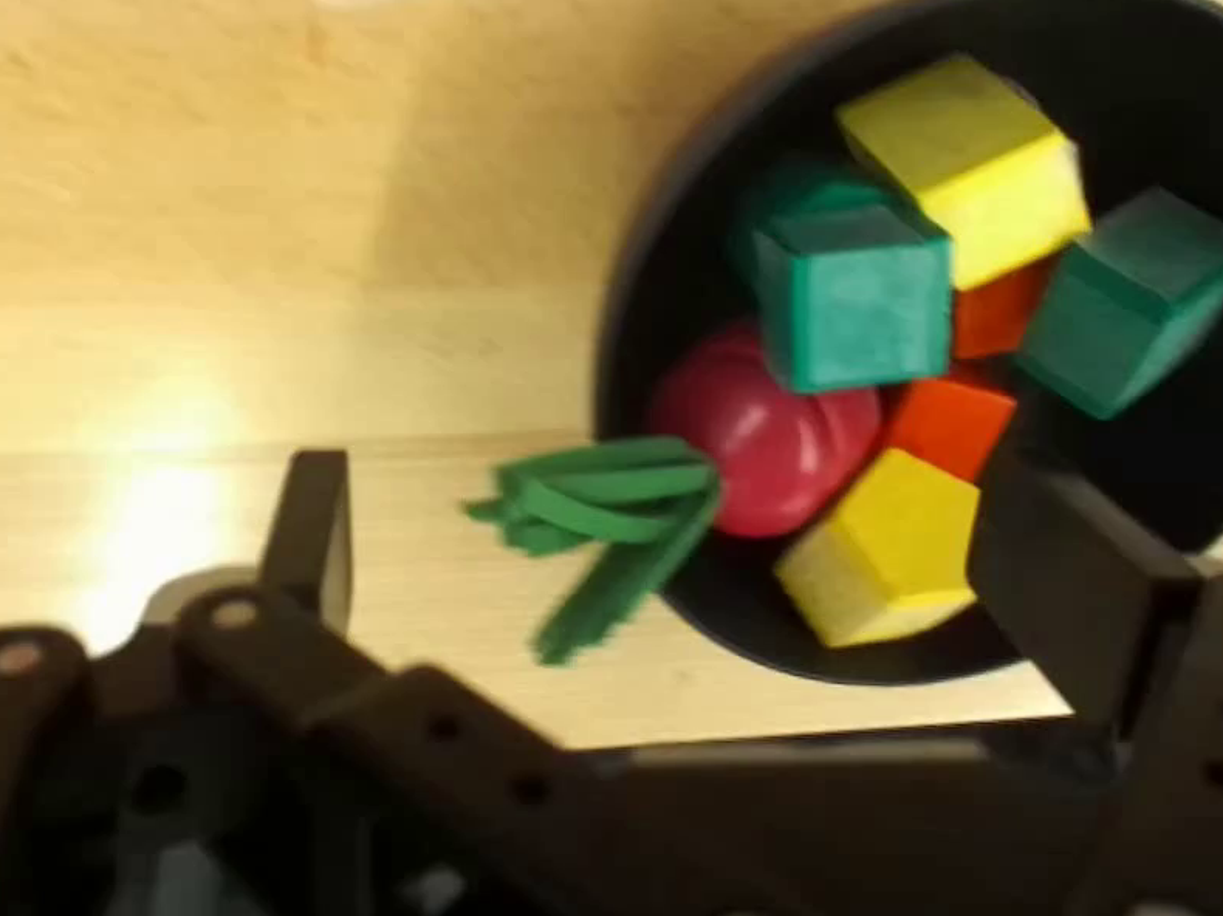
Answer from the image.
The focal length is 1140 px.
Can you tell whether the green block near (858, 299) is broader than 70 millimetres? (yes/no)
No
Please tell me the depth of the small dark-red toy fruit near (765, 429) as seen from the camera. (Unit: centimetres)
~26.8 centimetres
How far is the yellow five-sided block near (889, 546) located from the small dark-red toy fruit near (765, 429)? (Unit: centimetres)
~4.2 centimetres
